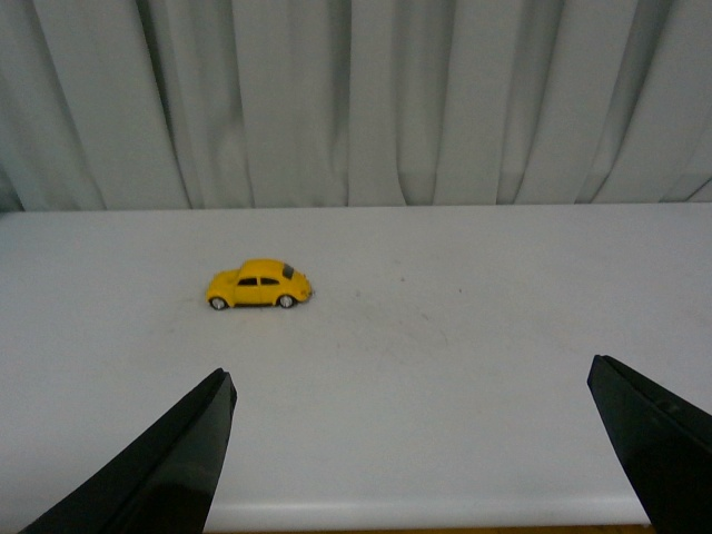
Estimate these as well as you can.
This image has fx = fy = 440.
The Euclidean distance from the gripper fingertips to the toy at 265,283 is 38.7 cm.
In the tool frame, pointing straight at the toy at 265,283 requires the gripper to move down.
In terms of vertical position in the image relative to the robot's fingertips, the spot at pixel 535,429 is further down.
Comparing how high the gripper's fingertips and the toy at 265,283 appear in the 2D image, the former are lower.
